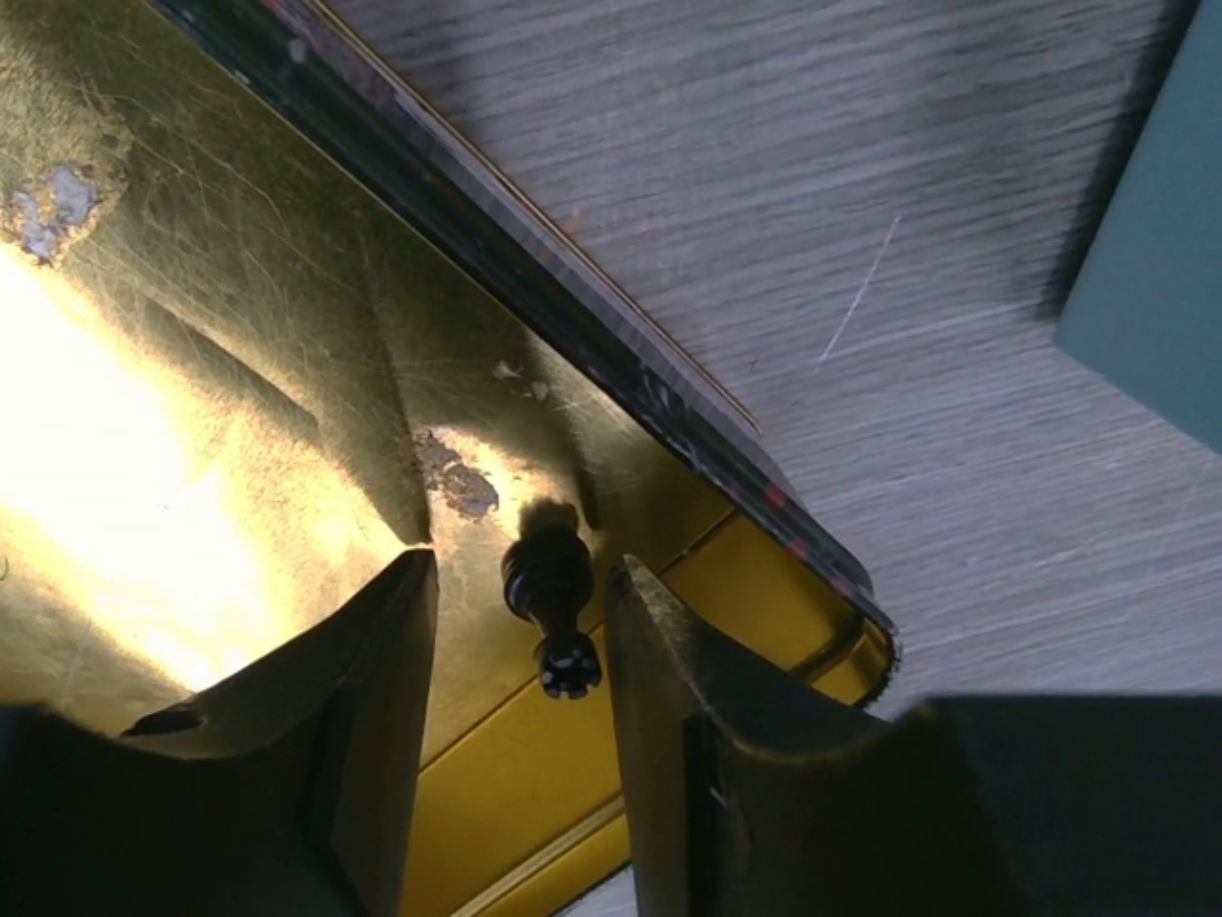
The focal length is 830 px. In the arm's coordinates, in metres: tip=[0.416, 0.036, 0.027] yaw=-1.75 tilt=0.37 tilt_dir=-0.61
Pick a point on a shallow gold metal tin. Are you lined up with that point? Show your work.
Shallow gold metal tin: pixel (128, 386)
Where the gripper would land: (507, 534)
Offset right in the image ~ -0.060 m
Offset up in the image ~ 0.037 m
Image right, in the arm's axes = (cos(yaw), sin(yaw)) = (cos(-1.75), sin(-1.75)) = (-0.178, -0.984)
Image up, in the arm's axes = (-sin(yaw), cos(yaw)) = (0.984, -0.178)
Move = offset right * image right + offset up * image up = -0.060 * (-0.178, -0.984) + 0.037 * (0.984, -0.178) = (0.047, 0.052) m
Target = tip + move = (0.416, 0.036) + (0.047, 0.052) = (0.463, 0.088) m
Distance to move = sqrt(0.047**2 + 0.052**2) = 0.070 m
Lined up (within 0.02 m)? 0.070 >= 0.02, so no
